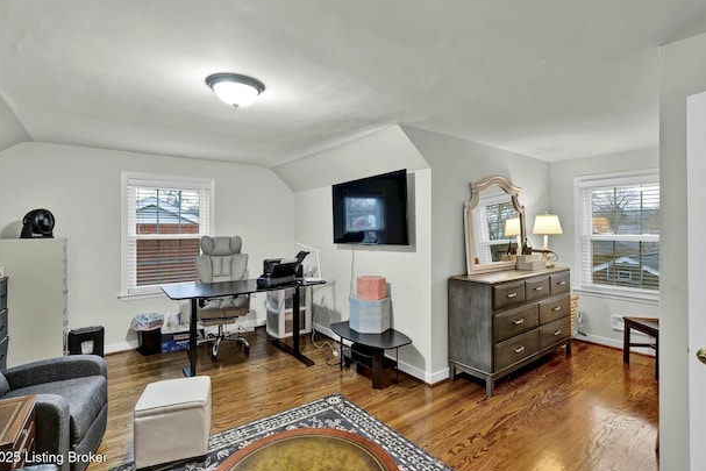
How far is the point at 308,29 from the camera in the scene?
156cm

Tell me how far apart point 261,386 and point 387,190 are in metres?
2.16

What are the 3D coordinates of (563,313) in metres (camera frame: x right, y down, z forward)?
(2.30, 0.85, 3.90)

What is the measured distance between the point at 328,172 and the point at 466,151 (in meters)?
1.59

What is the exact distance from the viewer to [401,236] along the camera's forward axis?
133 inches

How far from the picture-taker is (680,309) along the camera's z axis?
167 cm

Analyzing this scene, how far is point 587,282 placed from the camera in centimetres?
444

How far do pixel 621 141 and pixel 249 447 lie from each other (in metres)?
4.21

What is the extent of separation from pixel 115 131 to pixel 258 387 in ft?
8.68

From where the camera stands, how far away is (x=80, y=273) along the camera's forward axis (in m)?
3.76

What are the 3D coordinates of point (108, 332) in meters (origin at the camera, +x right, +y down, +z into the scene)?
(-2.72, 1.07, 3.93)

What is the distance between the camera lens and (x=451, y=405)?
2853 mm

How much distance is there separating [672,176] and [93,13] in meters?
2.67

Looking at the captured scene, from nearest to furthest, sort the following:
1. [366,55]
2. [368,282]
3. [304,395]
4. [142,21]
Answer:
[142,21], [366,55], [304,395], [368,282]

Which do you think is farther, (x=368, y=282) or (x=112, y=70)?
(x=368, y=282)

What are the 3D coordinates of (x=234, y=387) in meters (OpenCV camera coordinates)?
(-1.04, 1.34, 3.11)

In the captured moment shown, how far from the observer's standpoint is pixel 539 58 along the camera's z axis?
73.1 inches

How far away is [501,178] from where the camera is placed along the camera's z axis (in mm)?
3850

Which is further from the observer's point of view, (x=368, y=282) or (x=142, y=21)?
(x=368, y=282)

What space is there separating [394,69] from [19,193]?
3.89 metres

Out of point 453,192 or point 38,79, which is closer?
point 38,79

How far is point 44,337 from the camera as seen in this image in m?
3.18

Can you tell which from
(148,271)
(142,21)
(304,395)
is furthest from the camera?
(148,271)
